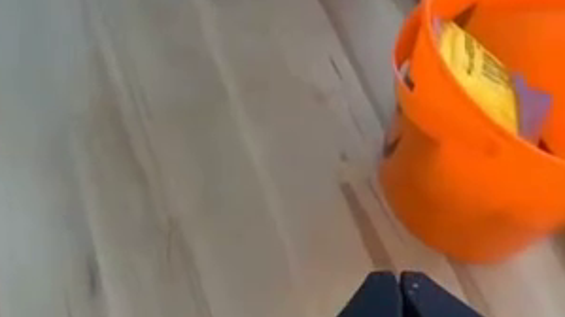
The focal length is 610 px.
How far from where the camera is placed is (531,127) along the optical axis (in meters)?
0.359

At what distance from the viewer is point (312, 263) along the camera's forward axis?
32.0cm

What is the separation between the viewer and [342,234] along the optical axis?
0.334 meters

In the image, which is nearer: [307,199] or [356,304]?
[356,304]

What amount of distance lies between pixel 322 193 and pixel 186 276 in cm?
9.0

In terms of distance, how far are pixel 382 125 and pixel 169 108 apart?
0.130 metres

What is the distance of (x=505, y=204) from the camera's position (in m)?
0.275

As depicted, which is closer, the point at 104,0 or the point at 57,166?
the point at 57,166

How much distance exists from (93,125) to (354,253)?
15.6 centimetres

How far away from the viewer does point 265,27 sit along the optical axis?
16.35 inches

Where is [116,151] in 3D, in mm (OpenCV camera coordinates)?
(-87, -3, 337)

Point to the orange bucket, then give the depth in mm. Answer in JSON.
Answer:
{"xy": [543, 99], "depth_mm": 361}

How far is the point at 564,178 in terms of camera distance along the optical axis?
243 mm

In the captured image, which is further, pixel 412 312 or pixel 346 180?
pixel 346 180

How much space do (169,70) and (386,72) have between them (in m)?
0.142

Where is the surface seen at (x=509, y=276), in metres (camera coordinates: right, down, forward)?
(0.130, 0.068, 0.338)

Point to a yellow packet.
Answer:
(475, 80)

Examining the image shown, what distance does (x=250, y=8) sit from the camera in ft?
1.388

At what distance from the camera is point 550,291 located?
1.107 ft
